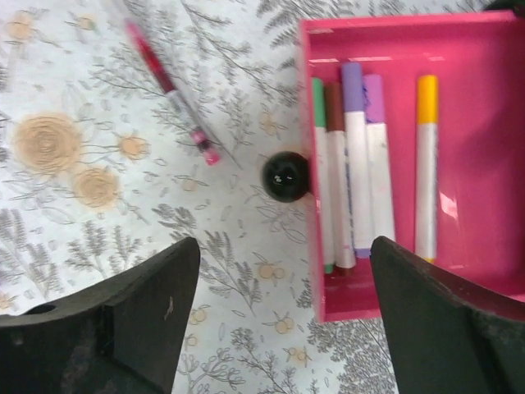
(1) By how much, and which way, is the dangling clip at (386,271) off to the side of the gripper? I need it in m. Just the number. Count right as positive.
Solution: No dangling clip in view
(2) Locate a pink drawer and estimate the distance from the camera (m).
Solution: (493,164), 0.237 m
